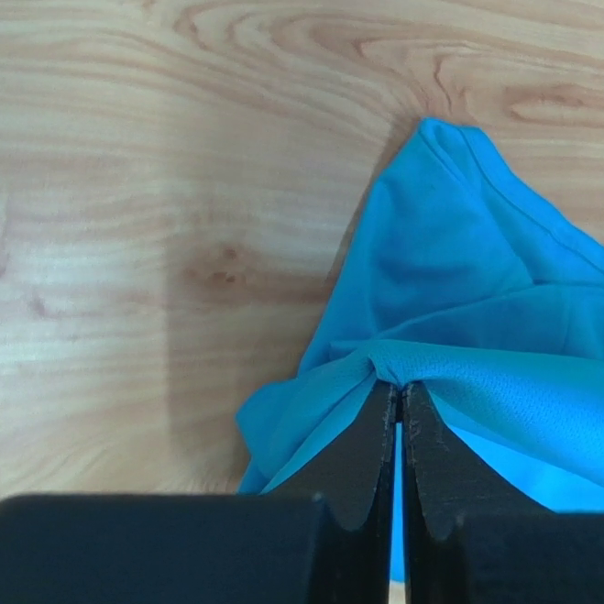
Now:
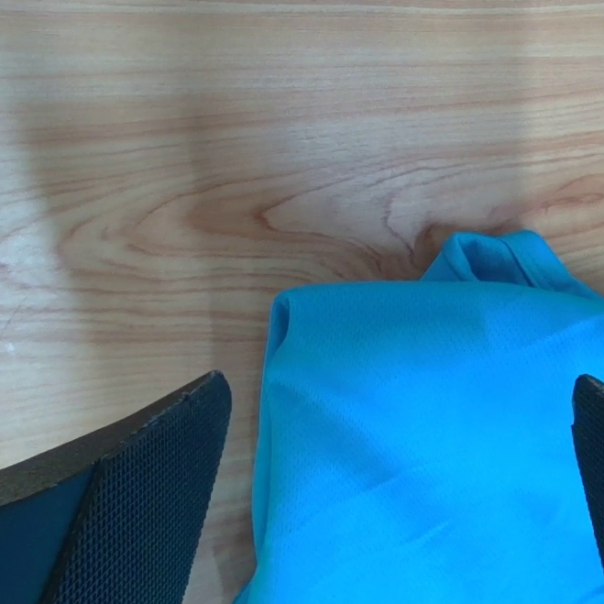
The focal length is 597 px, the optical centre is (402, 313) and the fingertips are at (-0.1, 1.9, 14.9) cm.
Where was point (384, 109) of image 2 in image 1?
out of view
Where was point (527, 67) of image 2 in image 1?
out of view
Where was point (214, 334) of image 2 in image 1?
[313, 120]
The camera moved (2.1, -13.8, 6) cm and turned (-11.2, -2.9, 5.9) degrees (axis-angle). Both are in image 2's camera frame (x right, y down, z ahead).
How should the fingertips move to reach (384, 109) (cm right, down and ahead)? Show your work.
Match in image 1: out of view, so can't triangulate
Depth ≈ 18.3 cm
Right of the camera = (x - centre x) * depth / focal length = (384 - 402) * 18.3 / 597 = -0.6 cm
Down from the camera = (y - centre y) * depth / focal length = (109 - 313) * 18.3 / 597 = -6.3 cm
From the fingertips = (right, down, depth) - fingertips = (-0.6, -6.3, 18.3) - (-0.1, 1.9, 14.9) = (-0.5, -8.2, 3.4) cm
Between the fingers? no
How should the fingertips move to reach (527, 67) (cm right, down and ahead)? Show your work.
Match in image 1: out of view, so can't triangulate
Depth ≈ 19.7 cm
Right of the camera = (x - centre x) * depth / focal length = (527 - 402) * 19.7 / 597 = 4.1 cm
Down from the camera = (y - centre y) * depth / focal length = (67 - 313) * 19.7 / 597 = -8.1 cm
From the fingertips = (right, down, depth) - fingertips = (4.1, -8.1, 19.7) - (-0.1, 1.9, 14.9) = (4.2, -10.0, 4.8) cm
Between the fingers? no
